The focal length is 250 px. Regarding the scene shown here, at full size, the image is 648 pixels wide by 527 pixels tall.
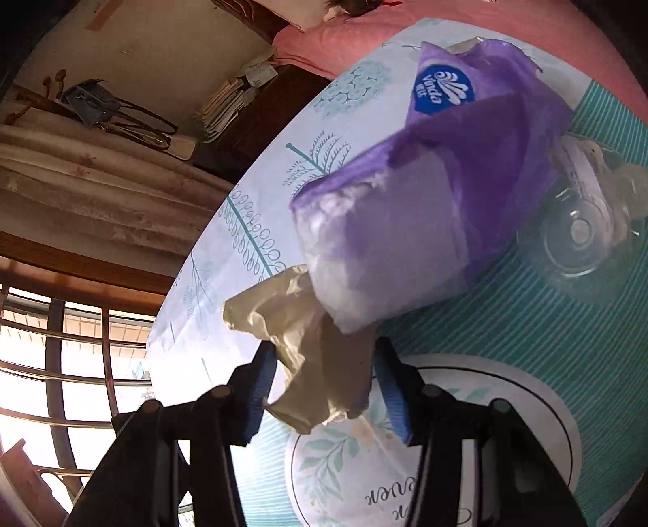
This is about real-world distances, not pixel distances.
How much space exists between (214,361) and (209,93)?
1.141 m

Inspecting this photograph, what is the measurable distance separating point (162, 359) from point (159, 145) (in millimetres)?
763

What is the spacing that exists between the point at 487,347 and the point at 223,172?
3.313 feet

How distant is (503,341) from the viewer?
93 mm

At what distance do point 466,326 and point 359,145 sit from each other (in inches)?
5.55

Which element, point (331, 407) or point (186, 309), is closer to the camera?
point (331, 407)

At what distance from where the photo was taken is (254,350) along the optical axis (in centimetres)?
18.4

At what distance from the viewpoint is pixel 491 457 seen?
46 millimetres

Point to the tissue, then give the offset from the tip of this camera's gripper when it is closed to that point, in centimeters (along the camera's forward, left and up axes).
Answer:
(316, 365), offset (-3.7, 0.4, 0.3)

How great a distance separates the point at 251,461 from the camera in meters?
0.167

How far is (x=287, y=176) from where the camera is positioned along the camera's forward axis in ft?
0.652

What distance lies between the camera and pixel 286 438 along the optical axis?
5.96 inches

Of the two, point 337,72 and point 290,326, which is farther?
point 337,72

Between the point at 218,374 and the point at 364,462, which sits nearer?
the point at 364,462

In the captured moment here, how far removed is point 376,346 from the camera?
0.349 feet

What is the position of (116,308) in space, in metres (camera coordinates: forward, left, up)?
(0.542, 0.624, -0.087)

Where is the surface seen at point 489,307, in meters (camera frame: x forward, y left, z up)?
(0.100, -0.080, -0.014)

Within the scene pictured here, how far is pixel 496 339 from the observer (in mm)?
95
